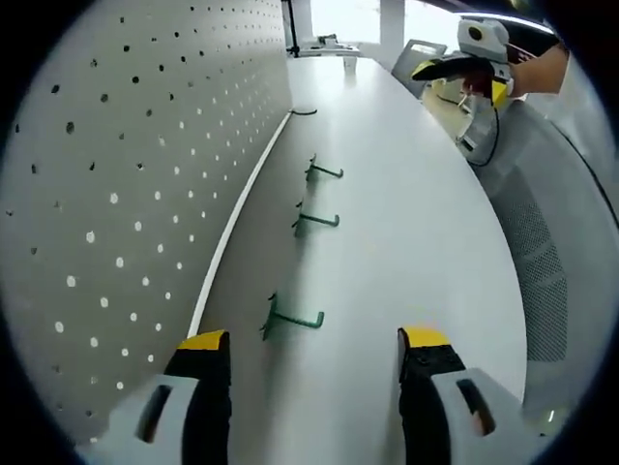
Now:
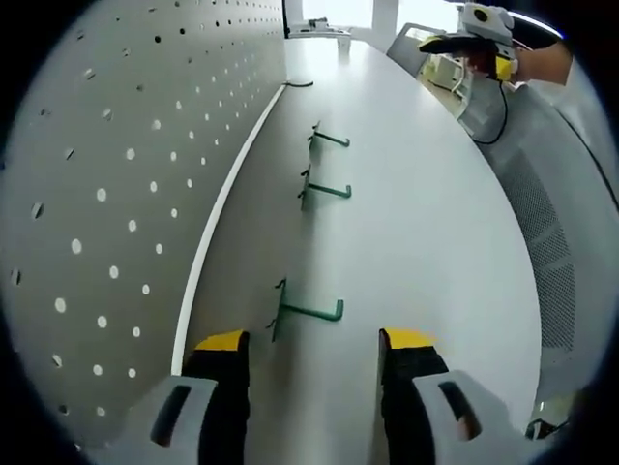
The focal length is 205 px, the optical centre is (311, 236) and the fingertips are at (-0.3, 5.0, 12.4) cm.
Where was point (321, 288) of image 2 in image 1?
[307, 300]
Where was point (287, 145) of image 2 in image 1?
[287, 177]
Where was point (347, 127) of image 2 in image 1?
[345, 156]
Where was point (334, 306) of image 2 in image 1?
[316, 316]
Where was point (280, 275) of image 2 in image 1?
[272, 289]
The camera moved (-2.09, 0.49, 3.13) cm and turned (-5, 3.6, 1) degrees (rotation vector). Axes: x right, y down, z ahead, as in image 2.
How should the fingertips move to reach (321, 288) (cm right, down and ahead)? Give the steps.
In image 1: (307, 300)
Lens distortion: small
Corrected for the turn = (307, 300) rotated by (5, -3.6, -1) degrees = (295, 281)
Parallax in x = 295 - 321 = -26 px
Pixels from centre = 295 - 311 = -16 px
Depth = (focal length · move right - pixels from centre · move ahead) / parallax = (205 · (-2.09) - (-16) · 3.13) / (-26) = (-428.45 - (-50.08)) / (-26) = -378.37 / (-26) = 14.6 cm
Right of the camera = (x - centre x) · depth / focal length = (321 - 311) · 14.6 / 205 = 0.7 cm
Down from the camera = (y - centre y) · depth / focal length = (288 - 236) · 14.6 / 205 = 3.7 cm
From the fingertips = (right, down, depth) - fingertips = (0.7, 3.7, 14.6) - (-0.3, 5.0, 12.4) = (1.0, -1.3, 2.2) cm
Between the fingers? no
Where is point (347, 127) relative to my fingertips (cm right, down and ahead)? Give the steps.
In image 1: (345, 156)
Lens distortion: too large to triangulate
Estimated depth ≈ 23.8 cm
Right of the camera ≈ 4.7 cm
Down from the camera ≈ -14.3 cm
From the fingertips = (right, down, depth) - fingertips = (4.7, -14.3, 23.8) - (-0.3, 5.0, 12.4) = (5.0, -19.3, 11.4) cm
Between the fingers? no
